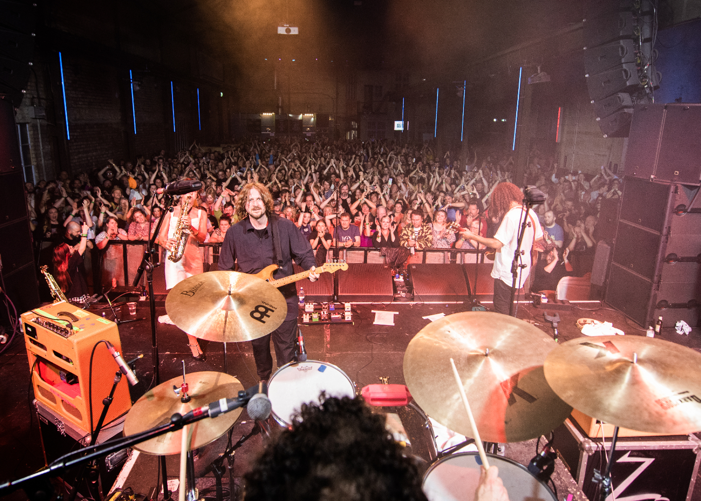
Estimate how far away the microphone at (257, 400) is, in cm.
133.2
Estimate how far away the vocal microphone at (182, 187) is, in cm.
310.2
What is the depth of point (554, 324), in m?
4.90
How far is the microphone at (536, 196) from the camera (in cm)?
331.8
